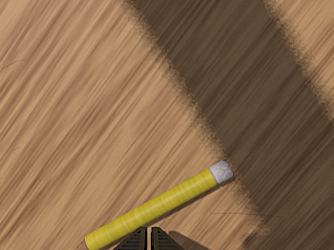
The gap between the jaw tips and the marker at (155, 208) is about 0.016 meters.
